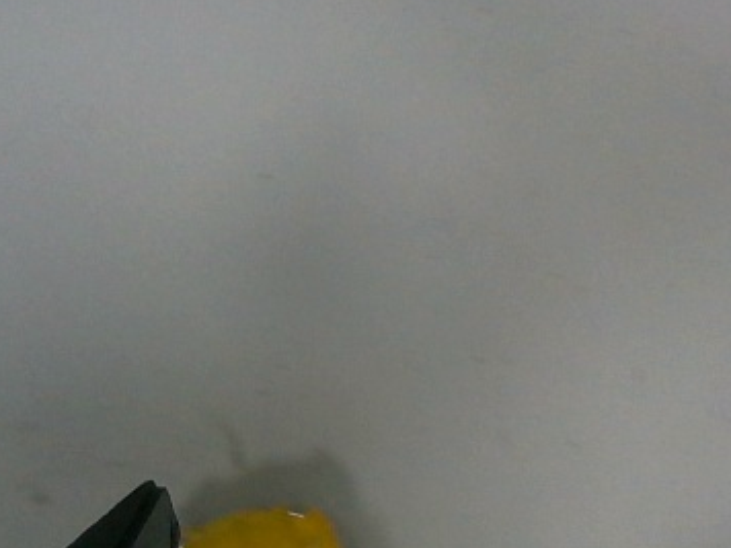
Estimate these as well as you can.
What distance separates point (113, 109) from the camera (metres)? 0.294 metres
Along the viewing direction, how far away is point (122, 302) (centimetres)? 26.4 centimetres
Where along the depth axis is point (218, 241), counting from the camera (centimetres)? 28.0 centimetres
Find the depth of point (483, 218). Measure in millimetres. 306 millimetres
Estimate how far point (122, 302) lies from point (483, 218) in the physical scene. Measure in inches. 5.2 inches
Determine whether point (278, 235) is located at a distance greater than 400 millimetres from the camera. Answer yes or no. no
